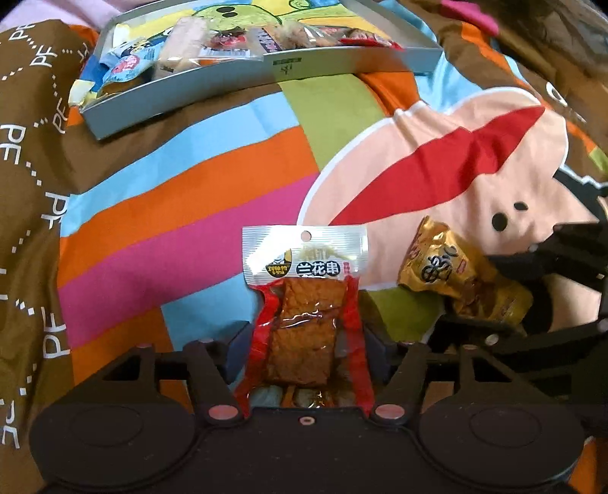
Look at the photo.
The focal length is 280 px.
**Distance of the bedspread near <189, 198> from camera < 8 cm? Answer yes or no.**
No

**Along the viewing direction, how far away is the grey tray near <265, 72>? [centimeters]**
Close to 18.9 cm.

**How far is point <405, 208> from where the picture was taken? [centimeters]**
19.8 cm from the camera.

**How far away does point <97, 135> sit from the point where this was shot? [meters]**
0.165 m, roughly.

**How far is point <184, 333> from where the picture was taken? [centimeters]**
Around 14.6 cm.

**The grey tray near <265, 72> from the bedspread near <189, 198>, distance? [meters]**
About 0.120 m.

